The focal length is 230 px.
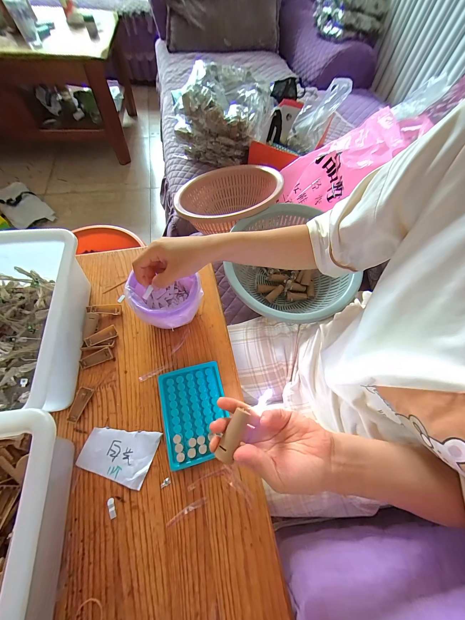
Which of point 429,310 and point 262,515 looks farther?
point 262,515

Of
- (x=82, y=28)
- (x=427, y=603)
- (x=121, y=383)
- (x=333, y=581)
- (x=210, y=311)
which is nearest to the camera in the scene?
(x=427, y=603)

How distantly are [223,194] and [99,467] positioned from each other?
28.22 inches

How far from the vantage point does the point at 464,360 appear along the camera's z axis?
7.73 inches

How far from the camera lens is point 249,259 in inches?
14.05

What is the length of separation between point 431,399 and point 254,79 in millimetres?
892

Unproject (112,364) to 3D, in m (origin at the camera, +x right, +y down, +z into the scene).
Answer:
(-0.202, 0.091, 0.384)

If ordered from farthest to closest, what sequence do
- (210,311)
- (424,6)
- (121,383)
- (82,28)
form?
(82,28) → (424,6) → (210,311) → (121,383)

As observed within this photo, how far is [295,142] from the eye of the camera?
2.532 ft

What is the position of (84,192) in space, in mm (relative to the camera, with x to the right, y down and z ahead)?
(-830, -660, 1284)

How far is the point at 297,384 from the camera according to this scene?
1.332ft

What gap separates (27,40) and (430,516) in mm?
1944

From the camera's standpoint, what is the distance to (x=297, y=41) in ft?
3.720

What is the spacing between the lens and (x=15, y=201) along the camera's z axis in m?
1.110

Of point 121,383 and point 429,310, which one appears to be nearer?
point 429,310

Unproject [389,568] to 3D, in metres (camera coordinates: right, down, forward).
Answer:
(0.186, 0.305, 0.271)

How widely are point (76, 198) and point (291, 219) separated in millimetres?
1273

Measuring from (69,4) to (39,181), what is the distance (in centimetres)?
82.3

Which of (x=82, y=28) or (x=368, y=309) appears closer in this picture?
(x=368, y=309)

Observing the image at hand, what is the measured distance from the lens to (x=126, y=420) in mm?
348

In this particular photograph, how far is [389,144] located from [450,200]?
384 mm

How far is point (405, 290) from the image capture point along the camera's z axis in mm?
247

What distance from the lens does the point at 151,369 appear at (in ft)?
1.267
